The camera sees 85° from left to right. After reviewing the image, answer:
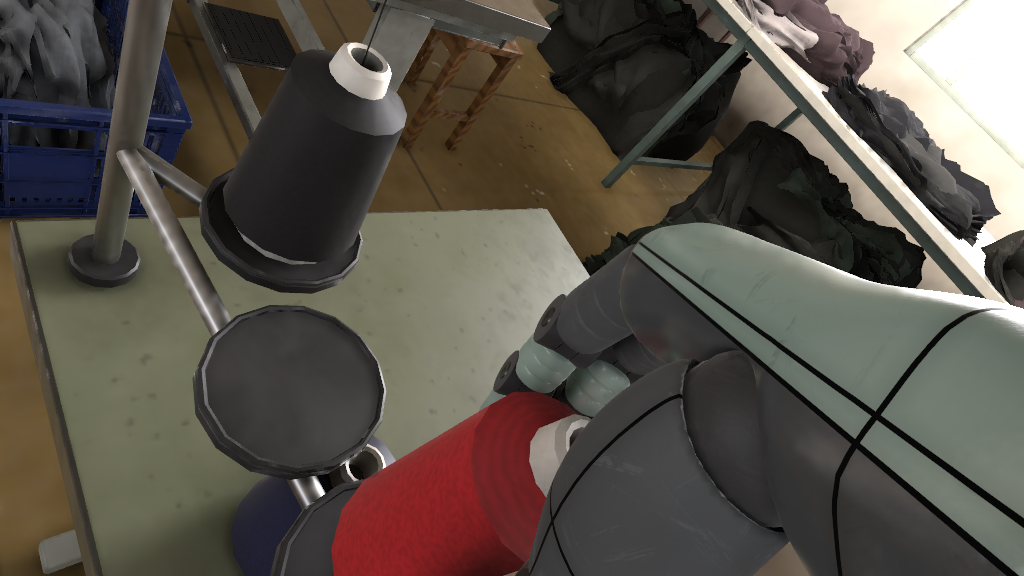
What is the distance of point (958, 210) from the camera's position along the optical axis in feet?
6.140

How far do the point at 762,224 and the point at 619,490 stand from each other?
8.499ft

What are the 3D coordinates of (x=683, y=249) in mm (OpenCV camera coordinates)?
(38, -9, 125)

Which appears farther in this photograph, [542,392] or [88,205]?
[88,205]

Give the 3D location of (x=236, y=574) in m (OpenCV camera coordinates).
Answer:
(-0.162, 0.168, 0.328)

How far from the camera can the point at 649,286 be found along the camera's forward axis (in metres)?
0.128

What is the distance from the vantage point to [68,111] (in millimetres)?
955

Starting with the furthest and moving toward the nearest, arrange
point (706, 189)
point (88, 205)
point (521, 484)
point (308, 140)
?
1. point (706, 189)
2. point (88, 205)
3. point (308, 140)
4. point (521, 484)

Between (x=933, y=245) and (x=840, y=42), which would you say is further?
(x=840, y=42)

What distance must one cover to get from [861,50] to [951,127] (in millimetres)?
1463

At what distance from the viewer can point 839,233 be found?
7.579 ft

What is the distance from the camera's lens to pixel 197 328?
39.9cm

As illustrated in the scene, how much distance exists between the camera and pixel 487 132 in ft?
7.749

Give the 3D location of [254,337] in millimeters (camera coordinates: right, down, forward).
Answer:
(-128, 25, 278)

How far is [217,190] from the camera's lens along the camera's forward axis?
31.6 centimetres

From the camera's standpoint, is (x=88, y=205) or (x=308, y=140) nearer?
(x=308, y=140)

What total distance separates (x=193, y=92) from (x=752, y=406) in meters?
1.827

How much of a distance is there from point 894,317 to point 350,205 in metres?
0.260

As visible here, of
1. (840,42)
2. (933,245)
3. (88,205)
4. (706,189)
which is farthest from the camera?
(706,189)

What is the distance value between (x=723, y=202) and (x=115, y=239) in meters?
2.494

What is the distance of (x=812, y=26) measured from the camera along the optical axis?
2176 mm

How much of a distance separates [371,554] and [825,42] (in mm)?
2449

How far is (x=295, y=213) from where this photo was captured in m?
0.282
